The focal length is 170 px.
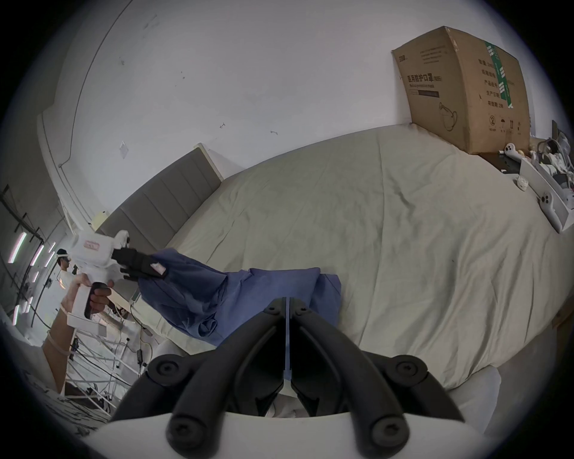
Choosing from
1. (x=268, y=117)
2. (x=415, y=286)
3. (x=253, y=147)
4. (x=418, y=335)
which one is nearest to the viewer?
(x=418, y=335)

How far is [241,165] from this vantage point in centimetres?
125.2

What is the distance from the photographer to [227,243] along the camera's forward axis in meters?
0.509

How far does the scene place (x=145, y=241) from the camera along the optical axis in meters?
0.693

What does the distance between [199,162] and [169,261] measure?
1086 mm

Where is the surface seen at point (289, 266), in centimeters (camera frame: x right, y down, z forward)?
(0.5, 7.4, 34.3)

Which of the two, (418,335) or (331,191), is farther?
(331,191)

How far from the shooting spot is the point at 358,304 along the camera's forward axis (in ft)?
0.743

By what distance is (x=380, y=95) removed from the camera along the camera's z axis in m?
0.713

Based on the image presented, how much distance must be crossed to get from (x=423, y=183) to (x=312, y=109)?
856mm

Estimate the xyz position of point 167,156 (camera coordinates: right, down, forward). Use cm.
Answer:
(-113.7, -70.2, 127.0)

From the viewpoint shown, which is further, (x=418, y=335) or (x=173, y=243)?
(x=173, y=243)

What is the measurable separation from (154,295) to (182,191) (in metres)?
0.907

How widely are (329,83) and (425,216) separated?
0.970 m

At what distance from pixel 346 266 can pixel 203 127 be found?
1.380 m

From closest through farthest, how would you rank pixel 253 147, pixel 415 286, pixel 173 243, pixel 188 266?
pixel 415 286 < pixel 188 266 < pixel 173 243 < pixel 253 147

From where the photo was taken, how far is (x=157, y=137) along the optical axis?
3.704 ft

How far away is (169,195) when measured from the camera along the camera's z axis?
0.860 metres

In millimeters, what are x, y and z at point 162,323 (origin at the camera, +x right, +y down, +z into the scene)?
(-356, 267, 352)

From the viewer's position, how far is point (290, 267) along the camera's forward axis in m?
0.340

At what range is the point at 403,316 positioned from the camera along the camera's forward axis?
18.0 centimetres

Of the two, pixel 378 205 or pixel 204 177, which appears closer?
pixel 378 205

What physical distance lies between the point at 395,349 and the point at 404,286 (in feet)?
0.319
